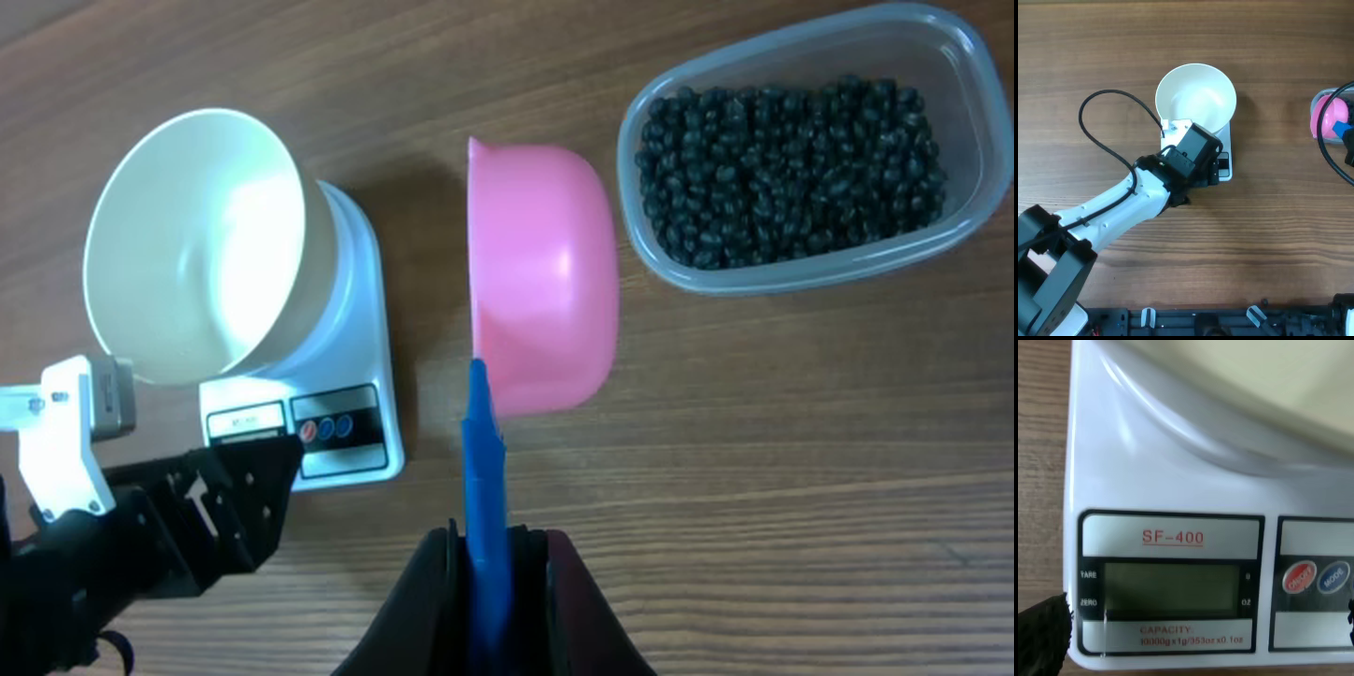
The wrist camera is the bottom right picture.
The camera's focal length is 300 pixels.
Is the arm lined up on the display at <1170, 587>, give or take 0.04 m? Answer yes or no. yes
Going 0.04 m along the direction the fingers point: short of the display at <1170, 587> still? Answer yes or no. no
